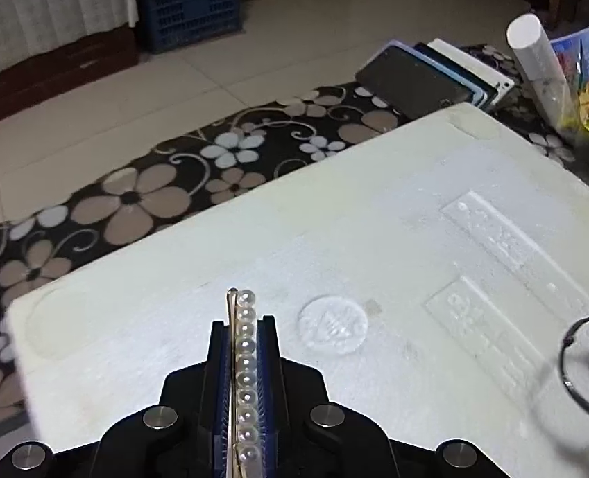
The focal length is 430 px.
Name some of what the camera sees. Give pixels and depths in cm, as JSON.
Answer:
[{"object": "white foam board", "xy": [420, 215], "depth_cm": 22.1}]

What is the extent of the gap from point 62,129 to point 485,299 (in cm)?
136.5

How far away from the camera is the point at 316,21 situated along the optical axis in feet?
6.035

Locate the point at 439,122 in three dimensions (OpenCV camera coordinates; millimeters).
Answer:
(104, -82, 284)

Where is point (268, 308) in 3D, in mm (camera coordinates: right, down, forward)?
(-11, 30, 181)

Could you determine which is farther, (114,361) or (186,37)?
(186,37)

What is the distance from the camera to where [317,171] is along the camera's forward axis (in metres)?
0.242

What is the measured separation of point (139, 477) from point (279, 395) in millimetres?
34

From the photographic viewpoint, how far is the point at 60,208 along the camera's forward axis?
35.3 cm

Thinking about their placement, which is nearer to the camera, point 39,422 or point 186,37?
point 39,422

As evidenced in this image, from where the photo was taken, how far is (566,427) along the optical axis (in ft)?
0.467

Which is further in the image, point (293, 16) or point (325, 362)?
point (293, 16)

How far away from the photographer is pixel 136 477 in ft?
0.198

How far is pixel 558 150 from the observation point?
17.31 inches

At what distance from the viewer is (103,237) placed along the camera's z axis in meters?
0.332

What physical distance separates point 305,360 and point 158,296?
71 millimetres

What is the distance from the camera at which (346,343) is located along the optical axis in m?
0.171

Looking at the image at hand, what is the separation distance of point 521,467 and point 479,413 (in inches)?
1.18
